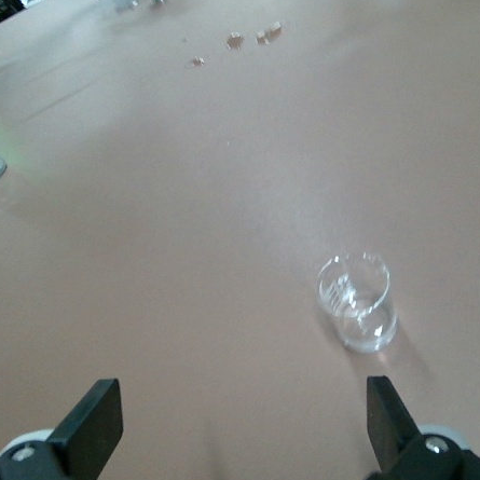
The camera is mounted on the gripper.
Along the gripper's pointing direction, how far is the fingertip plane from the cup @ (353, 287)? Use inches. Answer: 6.4 inches ahead.
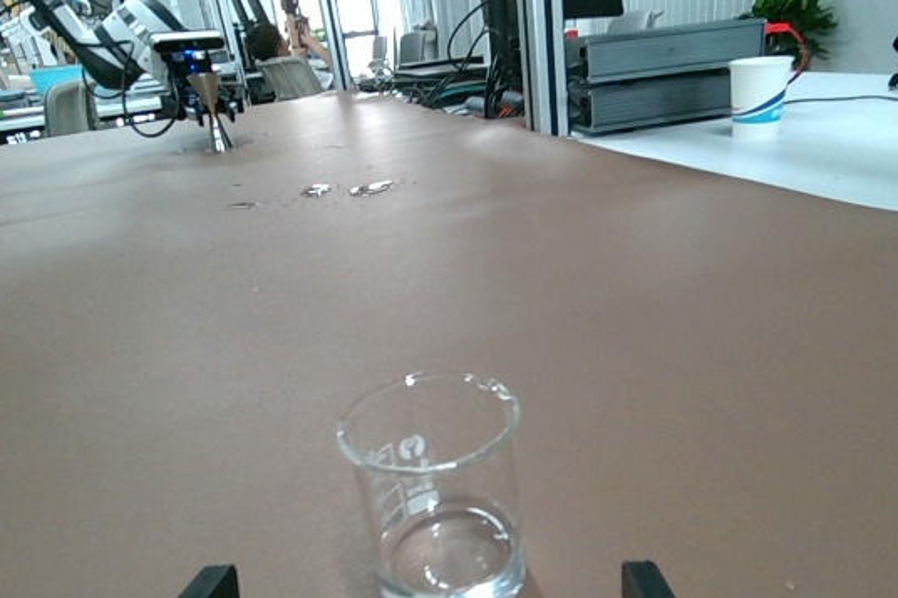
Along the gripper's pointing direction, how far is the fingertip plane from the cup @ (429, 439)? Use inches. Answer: 1.8 inches ahead.
